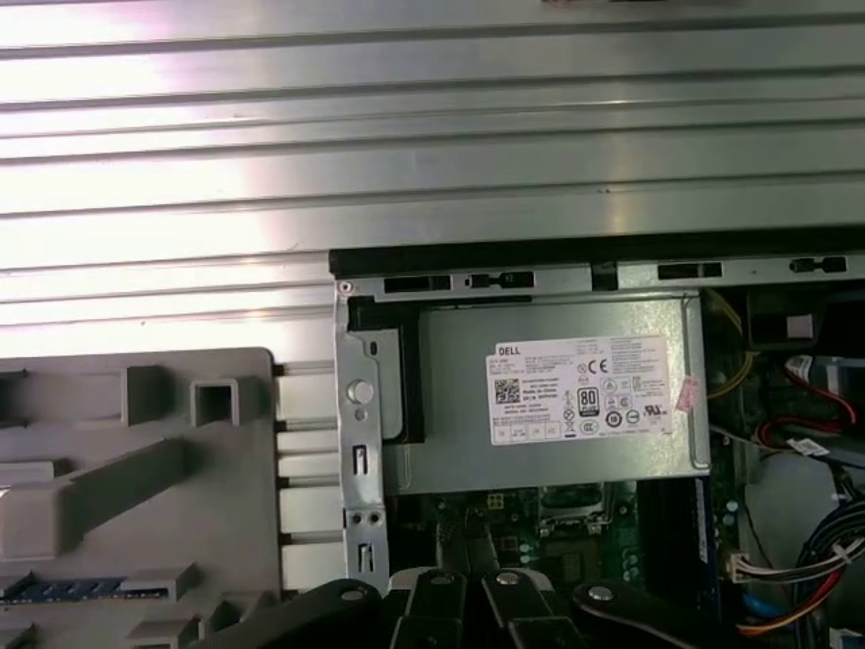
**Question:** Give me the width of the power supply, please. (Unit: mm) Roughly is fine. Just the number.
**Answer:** 77

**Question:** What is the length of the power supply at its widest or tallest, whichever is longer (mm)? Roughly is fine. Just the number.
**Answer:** 112

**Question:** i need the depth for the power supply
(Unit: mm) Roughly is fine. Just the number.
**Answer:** 224

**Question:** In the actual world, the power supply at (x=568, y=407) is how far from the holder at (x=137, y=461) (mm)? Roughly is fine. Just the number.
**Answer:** 249

